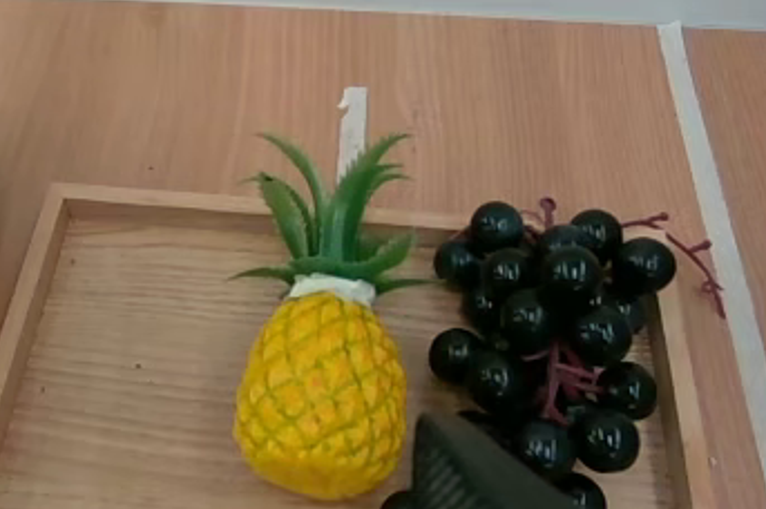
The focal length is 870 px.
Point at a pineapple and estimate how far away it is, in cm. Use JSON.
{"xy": [320, 418], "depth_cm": 26.7}
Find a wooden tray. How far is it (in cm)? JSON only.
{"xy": [101, 476], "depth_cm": 31.5}
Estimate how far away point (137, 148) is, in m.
0.418
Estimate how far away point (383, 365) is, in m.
0.283
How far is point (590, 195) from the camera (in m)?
0.393
